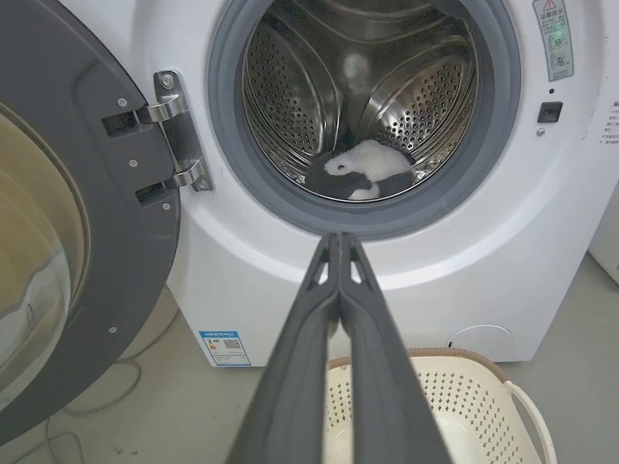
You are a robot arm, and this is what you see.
Query: Say which is more distant from the camera: point <612, 289> or point <527, 311>. Return JSON.
Result: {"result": "point <612, 289>"}
Query: How distant is point <527, 311> from point <570, 208> in millimetres? Return JSON.
Result: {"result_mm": 195}
Query: depth from camera for point <44, 442>
Answer in millimetres. Return JSON.
Result: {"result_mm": 598}
Query: What distance is point <556, 185> from the camera at in millimetres? Return JSON.
Result: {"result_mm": 342}
